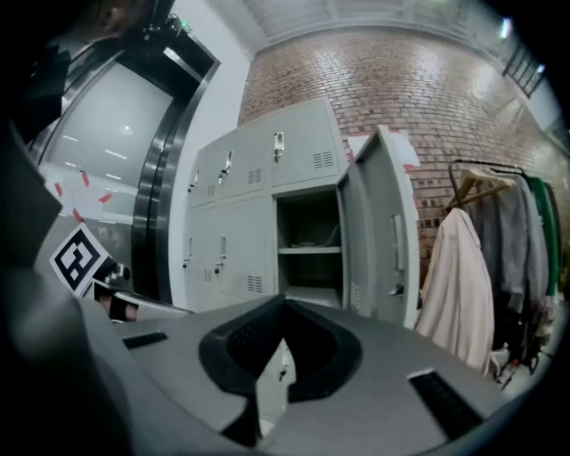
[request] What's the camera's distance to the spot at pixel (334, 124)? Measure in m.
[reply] 0.440 m
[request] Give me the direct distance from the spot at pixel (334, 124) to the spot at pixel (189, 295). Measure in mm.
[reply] 1135 mm
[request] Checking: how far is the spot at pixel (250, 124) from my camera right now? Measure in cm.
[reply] 61.2 cm
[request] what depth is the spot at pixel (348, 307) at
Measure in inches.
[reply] 13.9 in
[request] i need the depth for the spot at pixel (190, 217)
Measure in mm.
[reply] 704 mm
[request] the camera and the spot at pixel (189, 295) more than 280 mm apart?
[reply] yes
